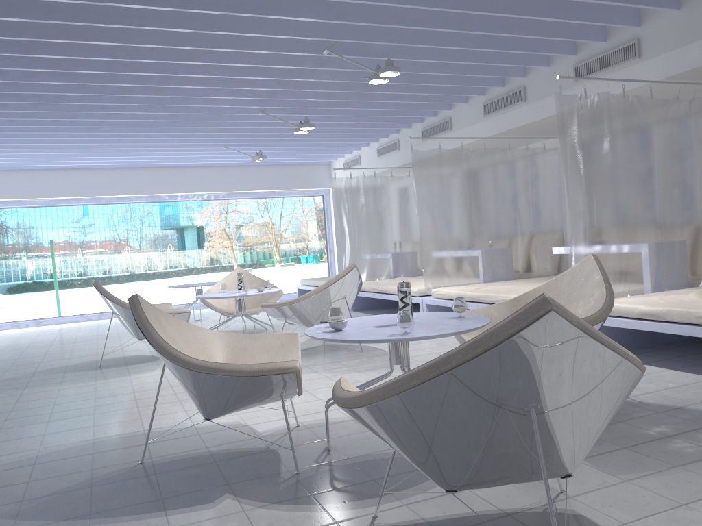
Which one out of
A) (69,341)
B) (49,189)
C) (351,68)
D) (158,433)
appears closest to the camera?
(158,433)

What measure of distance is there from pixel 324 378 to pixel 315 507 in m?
2.09

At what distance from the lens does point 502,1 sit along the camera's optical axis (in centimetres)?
430

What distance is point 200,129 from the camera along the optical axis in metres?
7.62

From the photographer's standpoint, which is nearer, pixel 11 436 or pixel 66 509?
pixel 66 509

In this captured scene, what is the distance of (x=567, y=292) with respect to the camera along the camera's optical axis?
11.0 ft

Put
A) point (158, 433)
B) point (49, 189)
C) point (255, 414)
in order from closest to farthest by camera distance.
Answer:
1. point (158, 433)
2. point (255, 414)
3. point (49, 189)

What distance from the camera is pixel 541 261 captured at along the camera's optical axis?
6.93 meters

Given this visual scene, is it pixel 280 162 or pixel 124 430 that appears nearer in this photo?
pixel 124 430

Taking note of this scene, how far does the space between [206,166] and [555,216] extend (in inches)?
238

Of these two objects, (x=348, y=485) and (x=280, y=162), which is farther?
(x=280, y=162)

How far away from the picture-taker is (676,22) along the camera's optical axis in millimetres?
4514

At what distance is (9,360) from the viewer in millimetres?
6154

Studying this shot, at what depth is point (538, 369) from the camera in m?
1.42

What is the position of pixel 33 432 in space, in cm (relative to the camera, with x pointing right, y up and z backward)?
(-176, -94, -336)

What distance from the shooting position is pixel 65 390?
14.6ft

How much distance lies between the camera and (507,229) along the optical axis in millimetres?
6769

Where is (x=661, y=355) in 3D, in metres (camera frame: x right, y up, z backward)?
(2.11, -0.63, -4.12)

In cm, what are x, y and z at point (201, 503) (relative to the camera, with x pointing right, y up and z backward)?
(-55, -88, -223)

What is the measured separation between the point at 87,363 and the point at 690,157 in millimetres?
5429

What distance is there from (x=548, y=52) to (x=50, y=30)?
3971 mm

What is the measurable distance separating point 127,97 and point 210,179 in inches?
177

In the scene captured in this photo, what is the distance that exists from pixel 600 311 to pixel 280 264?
10249 millimetres
